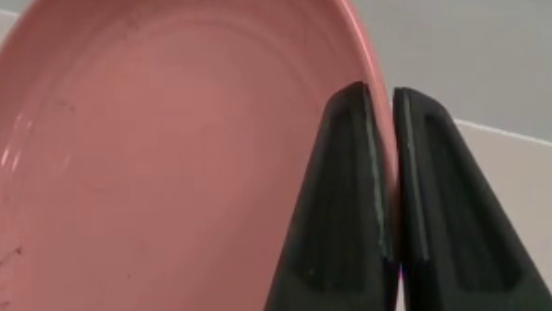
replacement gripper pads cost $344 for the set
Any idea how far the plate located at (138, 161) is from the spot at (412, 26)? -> 64.3 centimeters
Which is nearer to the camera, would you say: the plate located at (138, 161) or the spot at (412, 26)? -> the plate located at (138, 161)
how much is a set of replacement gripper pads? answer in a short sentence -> a set of replacement gripper pads costs $344.
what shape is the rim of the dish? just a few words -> rounded and curved
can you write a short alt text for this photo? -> two black gripper fingers pinch the edge of a pink dish.
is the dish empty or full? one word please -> empty
